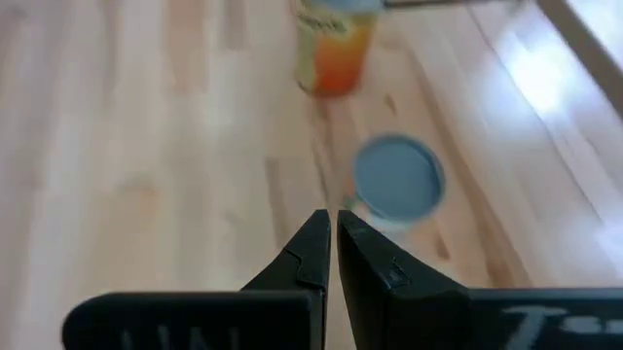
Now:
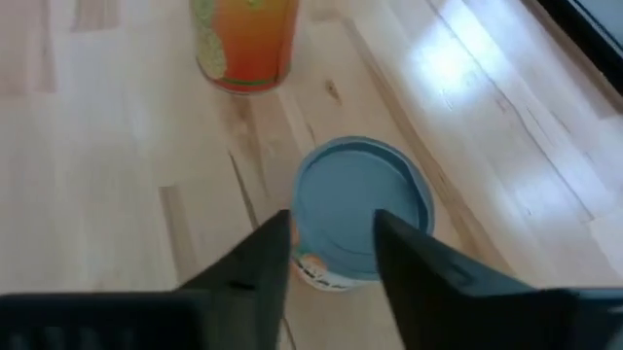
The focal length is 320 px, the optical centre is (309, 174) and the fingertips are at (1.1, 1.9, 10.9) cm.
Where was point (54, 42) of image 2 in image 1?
[208, 58]
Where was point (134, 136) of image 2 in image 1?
[250, 127]
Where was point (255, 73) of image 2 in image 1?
[335, 86]
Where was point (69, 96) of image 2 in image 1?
[214, 96]
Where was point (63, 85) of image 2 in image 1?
[211, 88]
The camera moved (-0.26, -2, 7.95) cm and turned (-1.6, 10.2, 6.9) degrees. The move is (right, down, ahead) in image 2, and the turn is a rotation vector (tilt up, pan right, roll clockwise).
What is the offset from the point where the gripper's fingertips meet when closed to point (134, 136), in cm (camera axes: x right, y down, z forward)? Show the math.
In image 1: (250, 127)
Lens distortion: small
With the camera's turn undone = (250, 127) rotated by (1.6, -10.2, -6.9) degrees = (182, 127)
Disparity in x = 182 − 134 = 48 px
Pixels from centre = 182 − 309 = -127 px
Depth = (focal length × move right − pixels from centre × move ahead) / disparity = (320 × (-0.26) − (-127) × 7.95) / 48 = (-83.2 − (-1009.65)) / 48 = 926.45 / 48 = 19.3 cm
Right of the camera = (x − centre x) × depth / focal length = (134 − 309) × 19.3 / 320 = -10.6 cm
Down from the camera = (y − centre y) × depth / focal length = (136 − 174) × 19.3 / 320 = -2.3 cm
Offset = (right, down, depth) − fingertips = (-10.6, -2.3, 19.3) − (1.1, 1.9, 10.9) = (-11.7, -4.2, 8.4) cm
Between the fingers? no
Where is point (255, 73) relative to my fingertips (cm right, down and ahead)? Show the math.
In image 1: (335, 86)
Lens distortion: small
With the camera's turn undone = (335, 86) rotated by (1.6, -10.2, -6.9) degrees = (267, 77)
Disparity in x = 267 − 255 = 12 px
Pixels from centre = 267 − 309 = -42 px
Depth = (focal length × move right − pixels from centre × move ahead) / disparity = (320 × (-0.26) − (-42) × 7.95) / 12 = (-83.2 − (-333.9)) / 12 = 250.7 / 12 = 20.9 cm
Right of the camera = (x − centre x) × depth / focal length = (255 − 309) × 20.9 / 320 = -3.5 cm
Down from the camera = (y − centre y) × depth / focal length = (73 − 174) × 20.9 / 320 = -6.6 cm
Offset = (right, down, depth) − fingertips = (-3.5, -6.6, 20.9) − (1.1, 1.9, 10.9) = (-4.6, -8.5, 10.0) cm
Between the fingers? no
